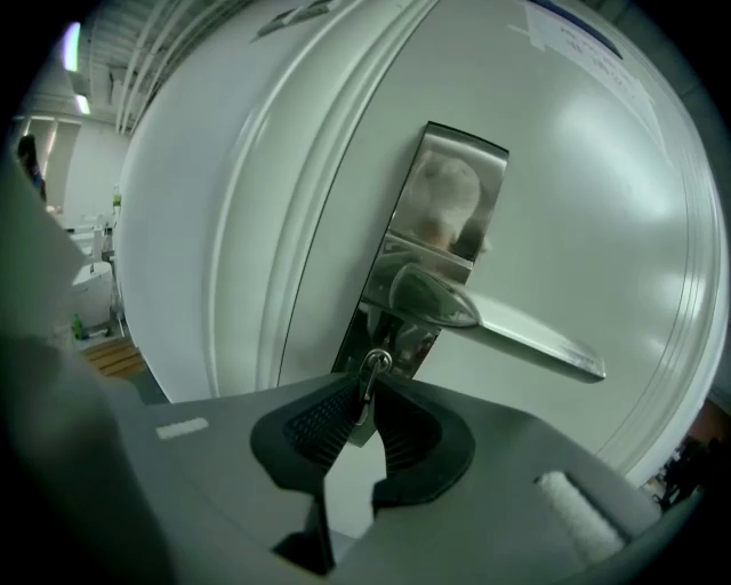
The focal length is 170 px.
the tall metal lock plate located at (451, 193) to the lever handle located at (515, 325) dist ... 10.3 cm
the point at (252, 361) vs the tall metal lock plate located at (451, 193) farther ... the point at (252, 361)
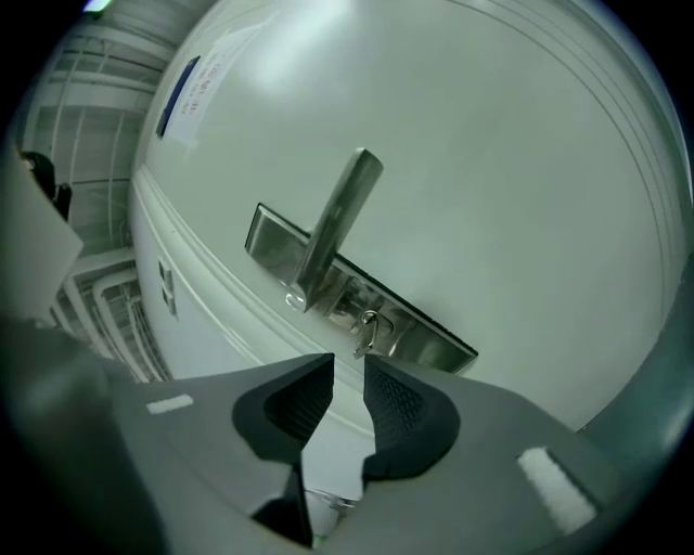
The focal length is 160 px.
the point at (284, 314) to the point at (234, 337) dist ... 11.9 cm
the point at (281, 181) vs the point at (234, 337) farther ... the point at (234, 337)
